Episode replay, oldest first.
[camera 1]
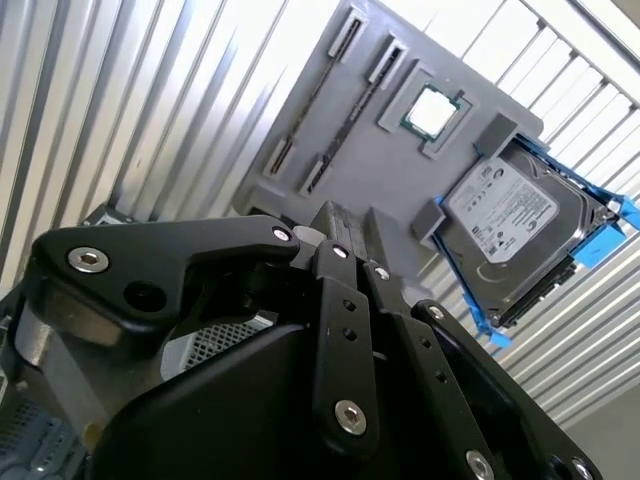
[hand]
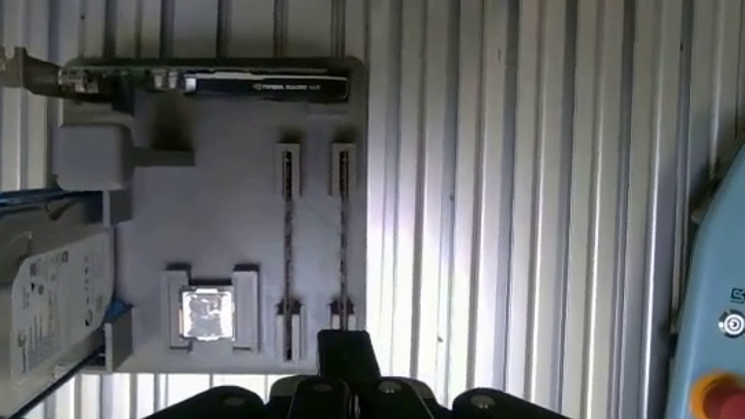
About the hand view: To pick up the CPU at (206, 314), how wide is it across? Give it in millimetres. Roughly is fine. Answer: 36 millimetres, roughly.
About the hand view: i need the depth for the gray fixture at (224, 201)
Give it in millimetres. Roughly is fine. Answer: Roughly 366 millimetres.
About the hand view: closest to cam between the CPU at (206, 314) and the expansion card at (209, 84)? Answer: Pretty sure it's the expansion card.
